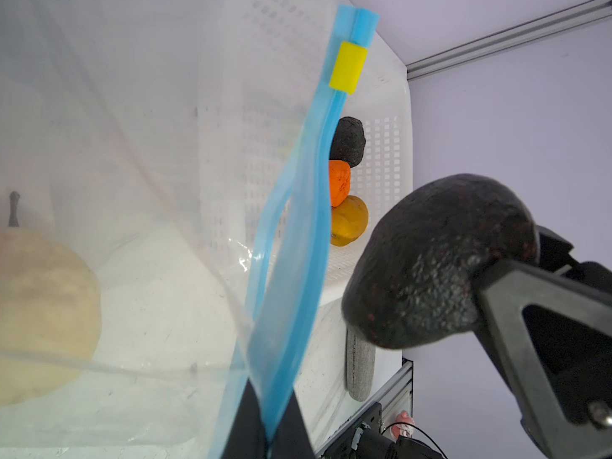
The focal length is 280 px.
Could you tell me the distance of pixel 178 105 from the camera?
25.4 cm

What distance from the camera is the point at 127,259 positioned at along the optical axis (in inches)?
8.79

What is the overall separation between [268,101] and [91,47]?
0.637 ft

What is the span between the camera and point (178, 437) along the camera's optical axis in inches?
10.53

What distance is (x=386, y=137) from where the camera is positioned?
1.697ft

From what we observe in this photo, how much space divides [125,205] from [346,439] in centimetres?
51.6

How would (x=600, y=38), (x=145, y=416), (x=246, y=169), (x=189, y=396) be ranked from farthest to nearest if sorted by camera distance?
1. (x=600, y=38)
2. (x=246, y=169)
3. (x=189, y=396)
4. (x=145, y=416)

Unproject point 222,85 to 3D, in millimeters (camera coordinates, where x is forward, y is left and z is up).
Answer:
(294, 91, 146)

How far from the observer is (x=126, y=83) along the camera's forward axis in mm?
217

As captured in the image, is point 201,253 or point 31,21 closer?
point 31,21

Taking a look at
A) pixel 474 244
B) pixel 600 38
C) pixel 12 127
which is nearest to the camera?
pixel 474 244

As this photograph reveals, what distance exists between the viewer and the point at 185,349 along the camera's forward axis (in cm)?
27.0

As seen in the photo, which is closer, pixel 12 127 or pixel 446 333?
pixel 446 333

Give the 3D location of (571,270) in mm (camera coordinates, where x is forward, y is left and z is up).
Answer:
(175, -142, -20)

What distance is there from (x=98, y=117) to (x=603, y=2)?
0.853 metres

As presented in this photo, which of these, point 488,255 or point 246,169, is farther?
point 246,169

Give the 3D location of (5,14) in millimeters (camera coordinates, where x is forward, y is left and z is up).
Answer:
(156, 196, 132)

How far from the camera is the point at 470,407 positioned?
74.4 cm

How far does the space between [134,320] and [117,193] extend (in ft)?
0.335

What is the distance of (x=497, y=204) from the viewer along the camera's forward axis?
12.1cm

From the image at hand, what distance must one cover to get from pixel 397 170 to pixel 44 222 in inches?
19.03

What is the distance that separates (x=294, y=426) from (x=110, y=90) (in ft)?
0.840

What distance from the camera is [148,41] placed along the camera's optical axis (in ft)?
0.753
